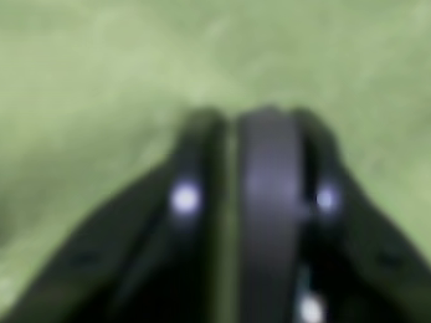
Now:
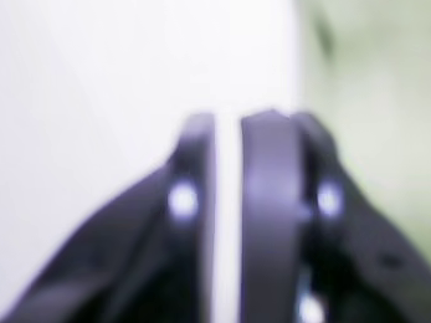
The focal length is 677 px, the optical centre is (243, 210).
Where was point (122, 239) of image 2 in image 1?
on the gripper
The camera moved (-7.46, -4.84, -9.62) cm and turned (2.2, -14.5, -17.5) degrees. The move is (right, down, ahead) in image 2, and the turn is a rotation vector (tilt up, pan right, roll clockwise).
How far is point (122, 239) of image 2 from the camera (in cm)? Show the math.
Same point in image 1: it moves with the camera, so can't triangulate
Depth ≈ 9.1 cm
